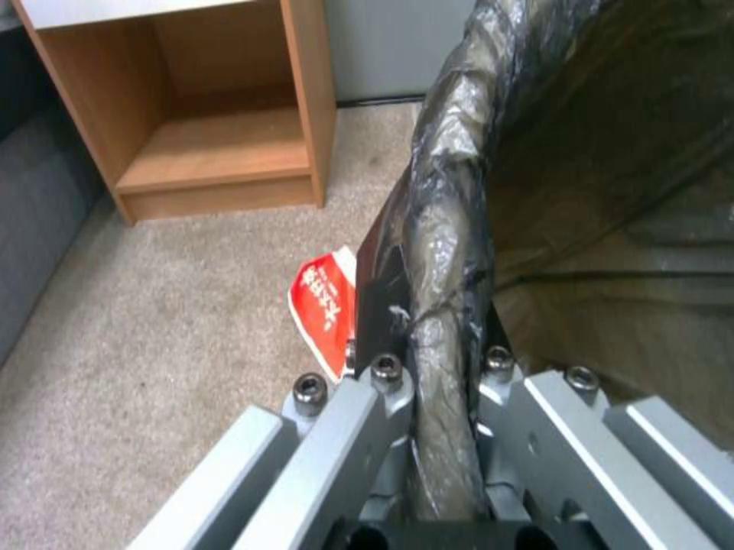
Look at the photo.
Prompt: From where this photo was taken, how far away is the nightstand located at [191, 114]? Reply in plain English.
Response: Looking through the camera, the nightstand located at [191, 114] is about 80 centimeters away.

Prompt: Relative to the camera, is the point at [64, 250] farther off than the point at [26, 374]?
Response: yes

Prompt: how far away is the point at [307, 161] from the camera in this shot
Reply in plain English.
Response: The camera sees the point at [307, 161] at a depth of 66 centimeters.

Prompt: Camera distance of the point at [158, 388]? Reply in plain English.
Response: The picture puts the point at [158, 388] at a depth of 49 centimeters.

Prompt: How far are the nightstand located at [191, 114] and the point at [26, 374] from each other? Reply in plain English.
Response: The distance from the nightstand located at [191, 114] to the point at [26, 374] is 48 centimeters.

